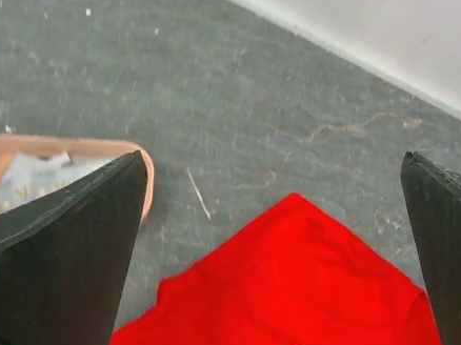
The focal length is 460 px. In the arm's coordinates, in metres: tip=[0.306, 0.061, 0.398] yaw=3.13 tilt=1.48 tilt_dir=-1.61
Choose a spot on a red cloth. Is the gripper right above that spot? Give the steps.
Red cloth: pixel (294, 289)
Going straight down, the gripper lands at: (174, 328)
Gap right in the picture: about 0.126 m
Gap up in the picture: about 0.045 m
Picture right, in the arm's axes = (cos(yaw), sin(yaw)) = (cos(3.13), sin(3.13)) = (-1.000, 0.012)
Picture up, in the arm's axes = (-sin(yaw), cos(yaw)) = (-0.012, -1.000)
Move = gap right * picture right + gap up * picture up = 0.126 * (-1.000, 0.012) + 0.045 * (-0.012, -1.000) = (-0.127, -0.043) m
Target = tip + move = (0.306, 0.061) + (-0.127, -0.043) = (0.179, 0.018) m
Distance to move = sqrt((-0.127)^2 + (-0.043)^2) = 0.134 m
Lined up (within 0.02 m)? 0.134 >= 0.02, so no
